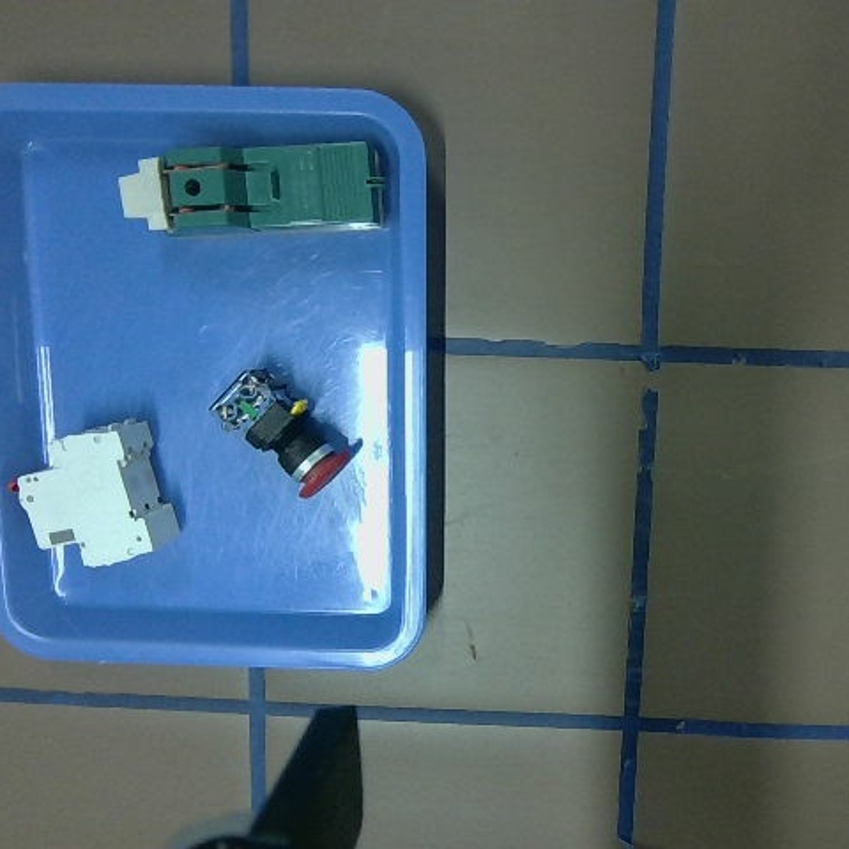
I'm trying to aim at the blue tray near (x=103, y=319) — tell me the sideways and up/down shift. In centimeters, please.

Left 27.5 cm, up 8.4 cm.

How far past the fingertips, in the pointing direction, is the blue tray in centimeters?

33.9 cm.

